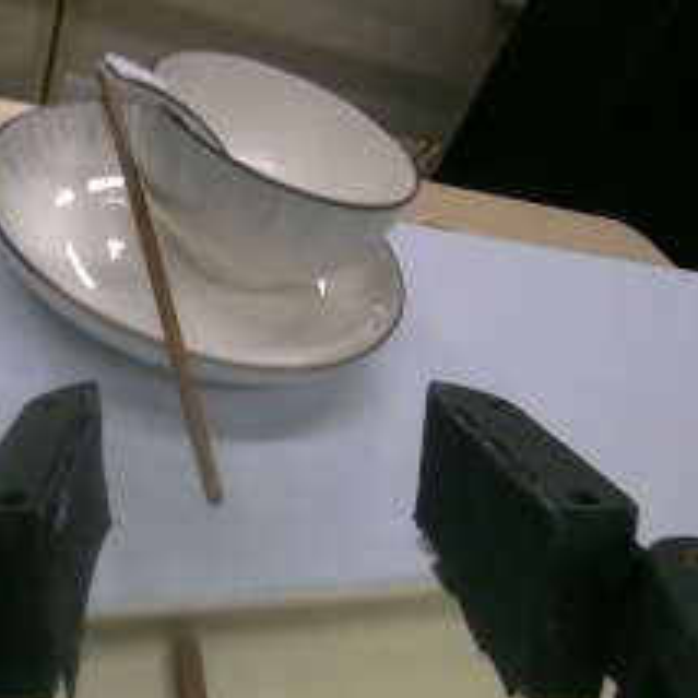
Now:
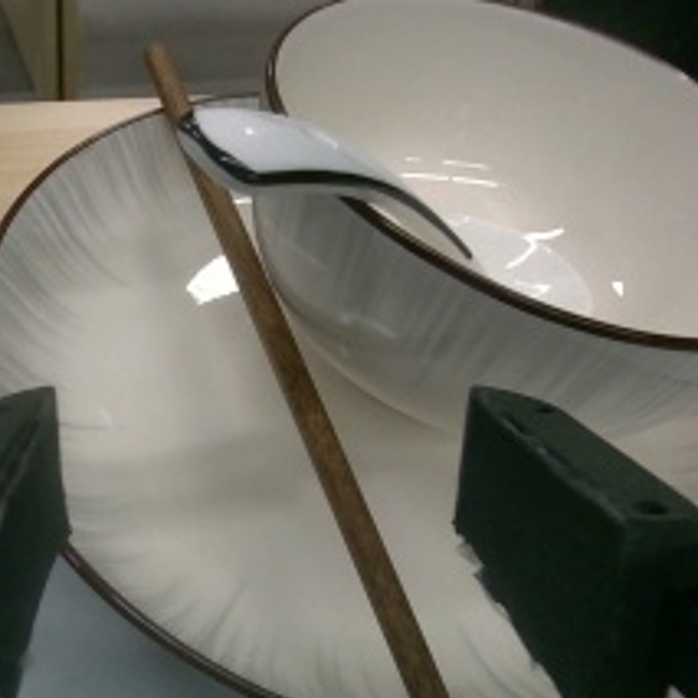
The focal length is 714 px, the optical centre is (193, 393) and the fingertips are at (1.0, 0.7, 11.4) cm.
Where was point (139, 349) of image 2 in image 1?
[65, 216]
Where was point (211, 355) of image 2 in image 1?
[109, 232]
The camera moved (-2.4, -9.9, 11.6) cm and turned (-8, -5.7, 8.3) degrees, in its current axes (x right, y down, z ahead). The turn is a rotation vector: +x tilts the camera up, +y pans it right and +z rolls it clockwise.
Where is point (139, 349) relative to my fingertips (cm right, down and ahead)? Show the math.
Same point in image 1: (65, 216)
Lens distortion: small
Without the rotation = (65, 216) rotated by (8, 5.7, -8.3) degrees = (101, 126)
Disparity in y = 126 − 349 = -223 px
Pixels from centre = 126 − 393 = -267 px
Depth = (focal length × move down − pixels from centre × move ahead) / disparity = (714 × (-9.9) − (-267) × 11.6) / (-223) = (-7068.6 − (-3097.2)) / (-223) = -3971.4 / (-223) = 17.8 cm
Right of the camera = (x − centre x) × depth / focal length = (139 − 193) × 17.8 / 714 = -1.3 cm
Down from the camera = (y − centre y) × depth / focal length = (349 − 393) × 17.8 / 714 = -1.1 cm
From the fingertips = (right, down, depth) − fingertips = (-1.3, -1.1, 17.8) − (1.0, 0.7, 11.4) = (-2.3, -1.8, 6.4) cm
Between the fingers? no
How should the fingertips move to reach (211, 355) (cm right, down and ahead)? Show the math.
Same point in image 1: (109, 232)
Lens distortion: small
Without the rotation = (109, 232) rotated by (8, 5.7, -8.3) degrees = (148, 135)
Disparity in y = 135 − 355 = -220 px
Pixels from centre = 135 − 393 = -258 px
Depth = (focal length × move down − pixels from centre × move ahead) / disparity = (714 × (-9.9) − (-258) × 11.6) / (-220) = (-7068.6 − (-2992.8)) / (-220) = -4075.8 / (-220) = 18.5 cm
Right of the camera = (x − centre x) × depth / focal length = (211 − 193) × 18.5 / 714 = 0.5 cm
Down from the camera = (y − centre y) × depth / focal length = (355 − 393) × 18.5 / 714 = -1.0 cm
From the fingertips = (right, down, depth) − fingertips = (0.5, -1.0, 18.5) − (1.0, 0.7, 11.4) = (-0.5, -1.7, 7.1) cm
Between the fingers? no
